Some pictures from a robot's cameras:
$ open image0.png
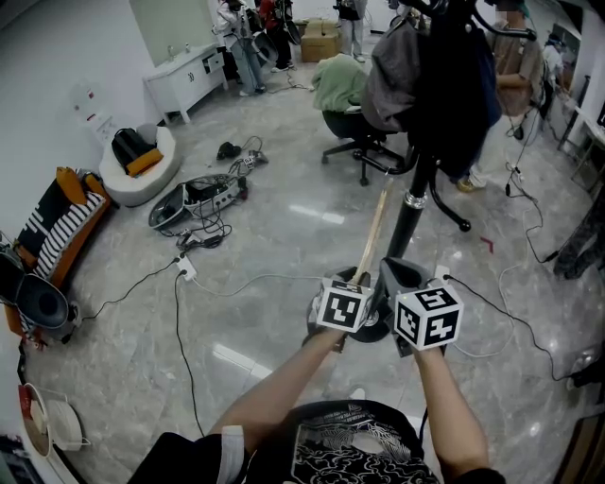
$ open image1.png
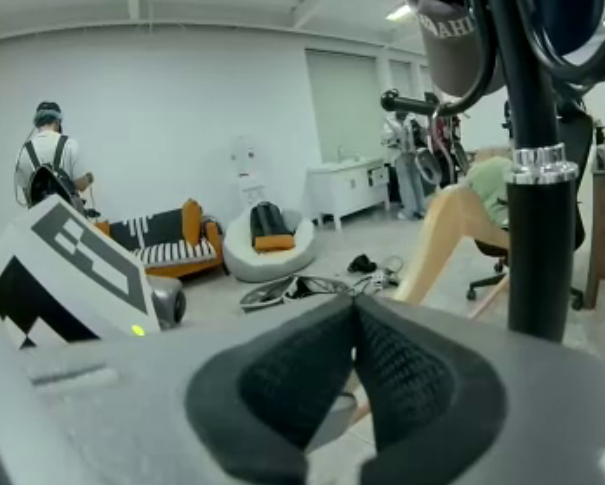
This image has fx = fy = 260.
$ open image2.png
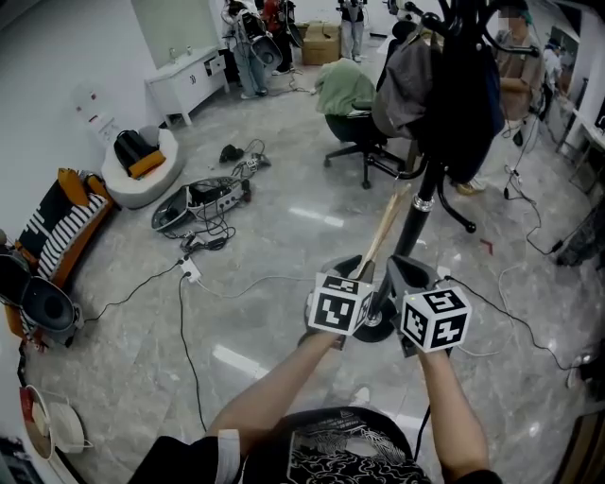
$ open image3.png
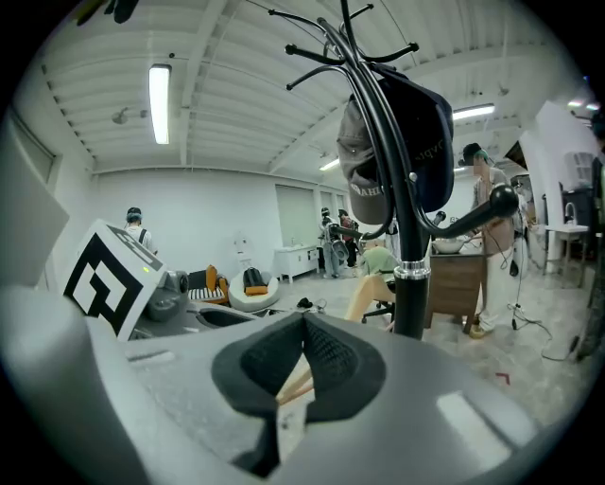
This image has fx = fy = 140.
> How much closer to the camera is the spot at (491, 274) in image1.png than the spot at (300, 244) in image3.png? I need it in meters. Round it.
2.4m
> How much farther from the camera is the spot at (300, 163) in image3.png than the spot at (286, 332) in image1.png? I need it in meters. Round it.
3.4m
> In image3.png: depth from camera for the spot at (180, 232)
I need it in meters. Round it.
approximately 2.2m
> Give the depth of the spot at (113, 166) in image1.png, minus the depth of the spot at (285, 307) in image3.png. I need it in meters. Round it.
0.4m
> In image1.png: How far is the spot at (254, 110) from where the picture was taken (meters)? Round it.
approximately 3.0m
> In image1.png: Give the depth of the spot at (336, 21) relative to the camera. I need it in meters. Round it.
approximately 2.9m
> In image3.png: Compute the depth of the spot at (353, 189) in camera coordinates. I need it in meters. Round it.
approximately 0.3m
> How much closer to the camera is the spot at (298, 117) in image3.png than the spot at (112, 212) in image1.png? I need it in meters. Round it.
0.7m
